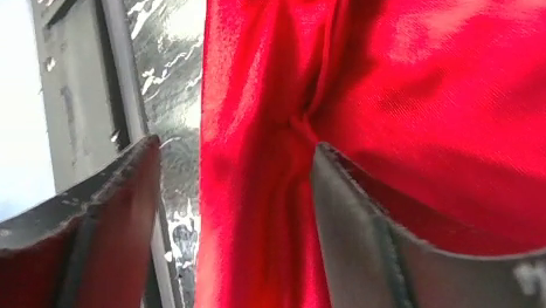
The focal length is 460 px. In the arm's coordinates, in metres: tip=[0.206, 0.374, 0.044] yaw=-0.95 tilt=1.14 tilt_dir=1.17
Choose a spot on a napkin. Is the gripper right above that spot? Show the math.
Napkin: at (441, 38)
Going straight down, the gripper lands at: (239, 149)
Gap right in the picture ≈ 0.056 m
Gap up in the picture ≈ 0.034 m
Picture right, in the arm's axes = (cos(yaw), sin(yaw)) = (cos(-0.95), sin(-0.95)) = (0.582, -0.813)
Picture up, in the arm's axes = (-sin(yaw), cos(yaw)) = (0.813, 0.582)
Move = gap right · picture right + gap up · picture up = 0.056 · (0.582, -0.813) + 0.034 · (0.813, 0.582) = (0.060, -0.026) m
Goal = tip + move = (0.206, 0.374) + (0.060, -0.026) = (0.266, 0.348) m
Distance to move = √(0.060² + (-0.026)²) = 0.065 m
Lined up (within 0.02 m)? 0.065 ≥ 0.02, so no
